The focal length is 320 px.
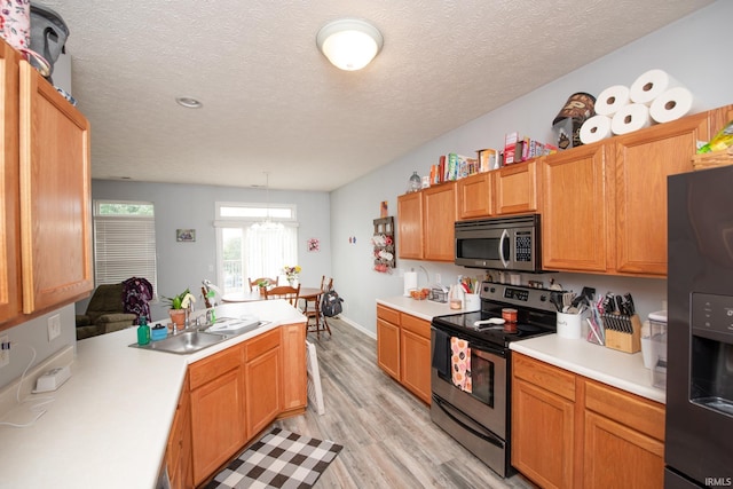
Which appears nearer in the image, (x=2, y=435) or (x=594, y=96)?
(x=2, y=435)

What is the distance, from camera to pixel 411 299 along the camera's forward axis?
3557 millimetres

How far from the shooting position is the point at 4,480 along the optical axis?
916 mm

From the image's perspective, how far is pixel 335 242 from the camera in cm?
673

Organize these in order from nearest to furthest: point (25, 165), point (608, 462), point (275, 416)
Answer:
point (25, 165), point (608, 462), point (275, 416)

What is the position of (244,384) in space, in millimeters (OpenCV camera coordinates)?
(-872, 999, 2285)

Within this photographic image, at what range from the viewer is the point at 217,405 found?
202cm

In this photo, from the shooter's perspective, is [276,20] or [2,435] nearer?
[2,435]

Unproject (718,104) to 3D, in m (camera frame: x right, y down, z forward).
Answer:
(1.75, -0.70, 1.59)

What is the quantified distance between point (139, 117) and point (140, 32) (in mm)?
1364

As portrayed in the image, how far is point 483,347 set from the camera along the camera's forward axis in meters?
2.13

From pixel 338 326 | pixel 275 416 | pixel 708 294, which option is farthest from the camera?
pixel 338 326

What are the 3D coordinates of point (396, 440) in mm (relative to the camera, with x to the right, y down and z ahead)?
(233, 1503, 2453)

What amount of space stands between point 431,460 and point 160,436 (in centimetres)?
181

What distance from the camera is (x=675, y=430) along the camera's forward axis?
3.81 feet

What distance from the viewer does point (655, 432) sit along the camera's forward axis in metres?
1.36

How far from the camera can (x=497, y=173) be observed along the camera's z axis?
2.43 m

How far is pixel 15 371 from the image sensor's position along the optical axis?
1.42 meters

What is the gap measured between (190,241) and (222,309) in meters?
3.30

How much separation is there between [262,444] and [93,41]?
2823 millimetres

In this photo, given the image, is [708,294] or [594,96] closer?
[708,294]

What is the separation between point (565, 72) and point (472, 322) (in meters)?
1.90

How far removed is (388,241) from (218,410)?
2.96 metres
